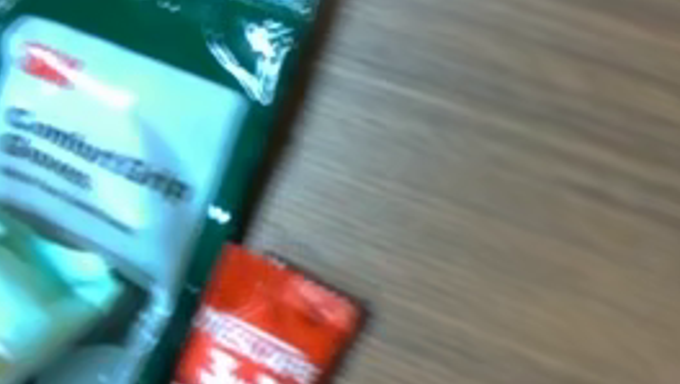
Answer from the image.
[request] Give me the depth of the spot at pixel (640, 359). Report lengths in centimeters. Leave out the unit.
[reply] 17.9
[request] Camera-to-spot at pixel (21, 230) range (centimeters)? Leave out the unit.
[reply] 20.4
[request] Please tell me the depth of the spot at pixel (45, 356) as seen from the camera. Report lengths in centimeters. Leave out the unit.
[reply] 19.4
